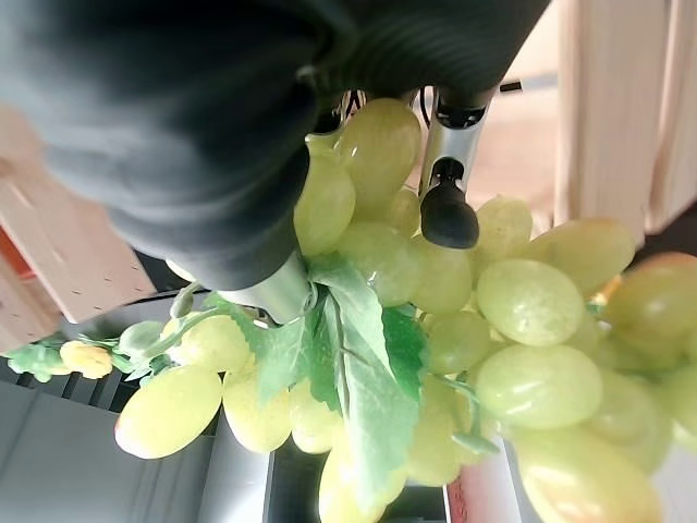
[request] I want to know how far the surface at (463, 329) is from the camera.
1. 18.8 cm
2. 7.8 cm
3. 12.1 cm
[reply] 3
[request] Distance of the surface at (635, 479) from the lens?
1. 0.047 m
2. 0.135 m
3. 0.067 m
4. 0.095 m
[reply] 4
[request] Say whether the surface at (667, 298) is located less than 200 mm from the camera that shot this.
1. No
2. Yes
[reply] 2
